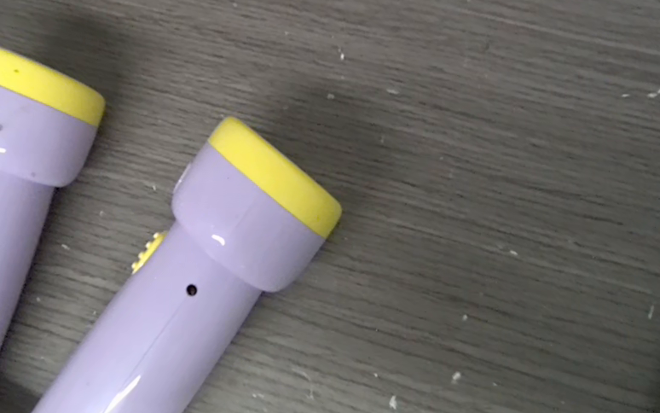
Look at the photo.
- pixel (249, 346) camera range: 194 mm
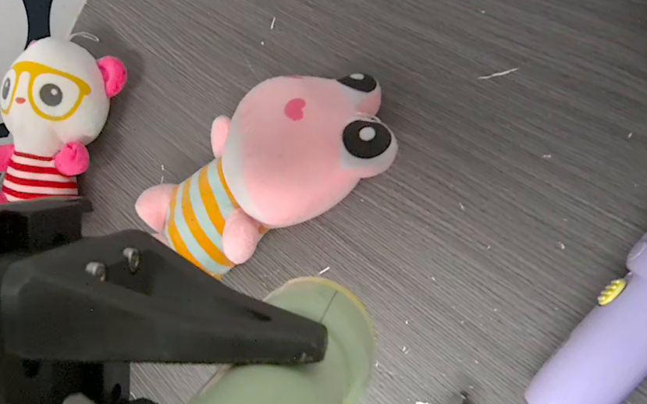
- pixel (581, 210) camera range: 351 mm
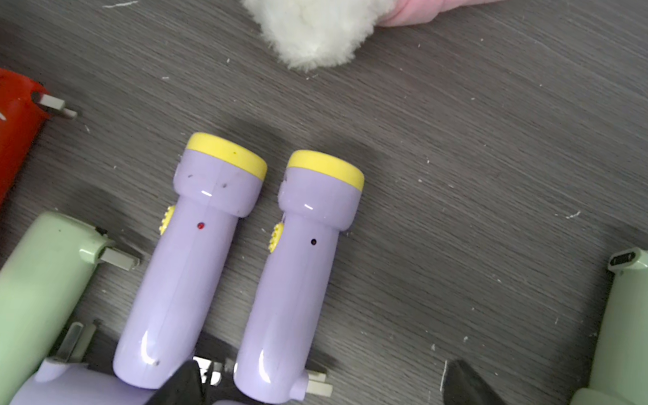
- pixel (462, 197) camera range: 223 mm
